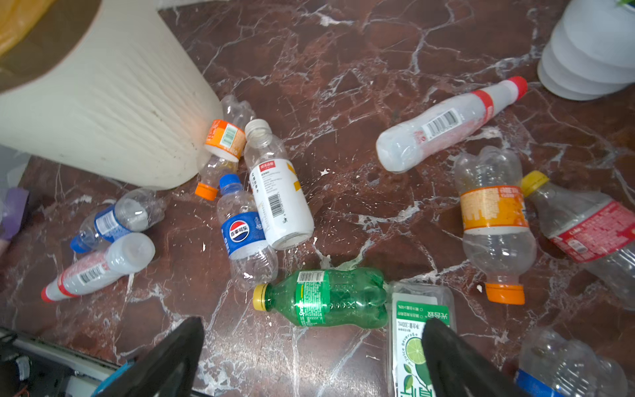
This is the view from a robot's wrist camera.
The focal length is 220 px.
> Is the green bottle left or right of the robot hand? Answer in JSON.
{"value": "right"}
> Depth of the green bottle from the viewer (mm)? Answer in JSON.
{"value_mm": 248}
